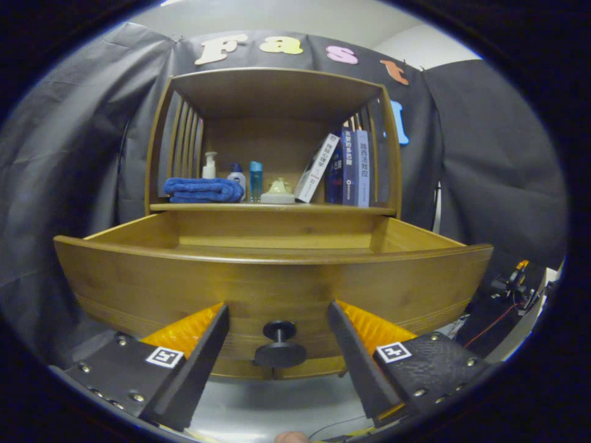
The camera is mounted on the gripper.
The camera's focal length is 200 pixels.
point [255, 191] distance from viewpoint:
24.8 inches
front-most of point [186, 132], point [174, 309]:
Point [174, 309]
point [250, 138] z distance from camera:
27.0 inches
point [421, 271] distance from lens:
6.1 inches
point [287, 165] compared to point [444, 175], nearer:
Point [287, 165]
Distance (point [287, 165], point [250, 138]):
7.3 inches
